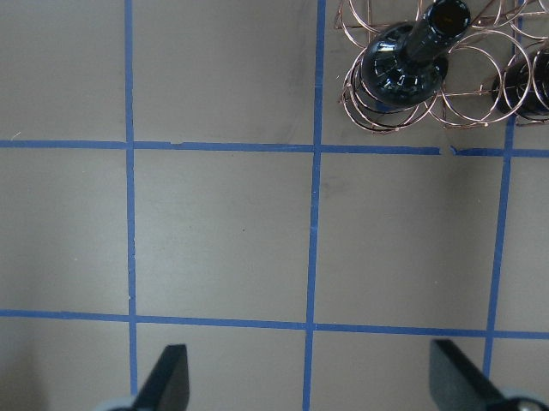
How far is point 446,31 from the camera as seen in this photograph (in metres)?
0.24

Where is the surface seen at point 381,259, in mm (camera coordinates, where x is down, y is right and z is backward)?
(75, 134, -522)

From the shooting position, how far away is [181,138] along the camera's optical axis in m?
0.52

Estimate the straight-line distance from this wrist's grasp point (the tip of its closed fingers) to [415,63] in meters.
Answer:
0.24

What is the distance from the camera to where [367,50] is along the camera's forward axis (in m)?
0.34

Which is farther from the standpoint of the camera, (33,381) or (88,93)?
(33,381)

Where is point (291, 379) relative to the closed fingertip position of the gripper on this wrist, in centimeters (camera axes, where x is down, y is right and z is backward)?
(18.6, 0.6, -39.0)

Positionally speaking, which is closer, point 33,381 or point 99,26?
point 99,26

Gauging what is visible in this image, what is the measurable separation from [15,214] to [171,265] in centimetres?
22.6

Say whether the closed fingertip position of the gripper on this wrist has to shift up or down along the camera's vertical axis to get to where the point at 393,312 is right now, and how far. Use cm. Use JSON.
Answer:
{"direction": "down", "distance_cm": 8.6}

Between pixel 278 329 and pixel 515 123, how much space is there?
1.326 ft

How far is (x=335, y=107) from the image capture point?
0.50 m

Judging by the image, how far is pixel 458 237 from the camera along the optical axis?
0.51 metres

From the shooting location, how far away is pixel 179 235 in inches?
20.94

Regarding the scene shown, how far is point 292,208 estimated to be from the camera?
1.703 ft

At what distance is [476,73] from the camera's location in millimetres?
485

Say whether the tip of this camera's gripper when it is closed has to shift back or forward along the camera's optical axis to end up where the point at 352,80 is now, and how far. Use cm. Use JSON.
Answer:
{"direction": "forward", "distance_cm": 24.0}

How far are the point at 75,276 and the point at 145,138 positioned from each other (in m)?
0.22

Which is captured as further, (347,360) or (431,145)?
(347,360)

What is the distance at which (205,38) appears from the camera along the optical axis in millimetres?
498

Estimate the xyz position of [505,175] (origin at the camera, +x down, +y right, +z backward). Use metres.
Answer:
(-0.035, 0.286, -0.499)

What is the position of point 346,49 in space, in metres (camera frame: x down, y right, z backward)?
(-0.191, 0.084, -0.491)

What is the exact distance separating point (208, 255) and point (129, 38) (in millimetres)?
298

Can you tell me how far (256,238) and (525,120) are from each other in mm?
369

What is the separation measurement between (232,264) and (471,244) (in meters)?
0.31
